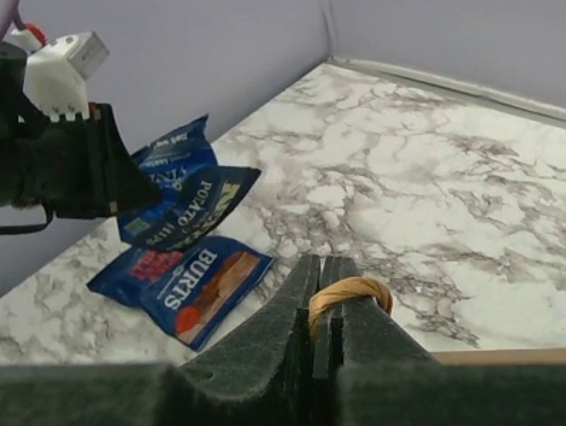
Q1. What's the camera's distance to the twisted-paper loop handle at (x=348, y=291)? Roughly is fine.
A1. Roughly 4 inches.

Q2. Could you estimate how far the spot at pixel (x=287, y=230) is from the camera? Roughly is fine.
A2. 27 inches, roughly.

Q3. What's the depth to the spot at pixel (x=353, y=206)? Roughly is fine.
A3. 27 inches or so.

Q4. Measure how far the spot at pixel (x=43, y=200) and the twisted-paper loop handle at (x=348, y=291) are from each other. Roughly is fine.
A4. I get 16 inches.

